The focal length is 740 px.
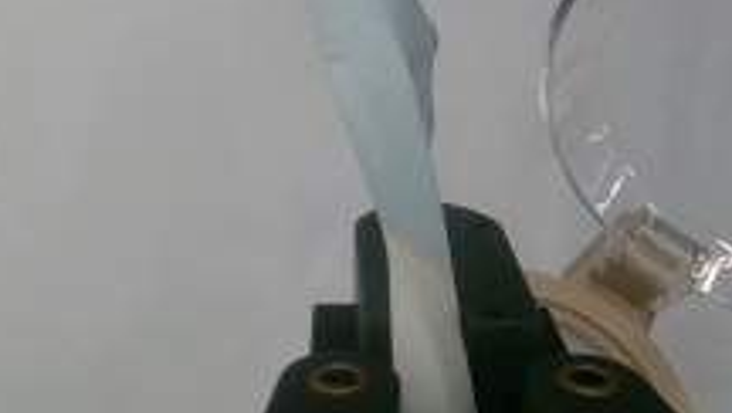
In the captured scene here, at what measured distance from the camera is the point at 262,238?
259 mm

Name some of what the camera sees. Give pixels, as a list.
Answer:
- thin pale blue strip [384, 96]

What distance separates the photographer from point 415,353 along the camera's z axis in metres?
0.089

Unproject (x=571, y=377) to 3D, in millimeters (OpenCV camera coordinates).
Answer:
(22, 19, 78)

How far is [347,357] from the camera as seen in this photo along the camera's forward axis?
8.4cm

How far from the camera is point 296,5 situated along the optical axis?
0.298m

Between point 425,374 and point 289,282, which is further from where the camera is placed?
point 289,282

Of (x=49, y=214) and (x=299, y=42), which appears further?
(x=299, y=42)

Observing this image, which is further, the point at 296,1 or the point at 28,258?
the point at 296,1

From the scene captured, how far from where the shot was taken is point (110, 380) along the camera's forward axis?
23.7 centimetres

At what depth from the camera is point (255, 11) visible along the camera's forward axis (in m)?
0.296

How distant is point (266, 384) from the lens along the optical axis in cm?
23.9

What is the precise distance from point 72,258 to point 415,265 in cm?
19.1

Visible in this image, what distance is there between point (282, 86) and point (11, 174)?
0.102 metres

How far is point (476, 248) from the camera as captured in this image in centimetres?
10.6

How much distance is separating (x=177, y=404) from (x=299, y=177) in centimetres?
9.0

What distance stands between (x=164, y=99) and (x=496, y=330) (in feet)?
0.717

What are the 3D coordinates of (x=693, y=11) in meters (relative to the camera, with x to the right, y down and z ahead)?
(0.128, -0.076, 0.296)
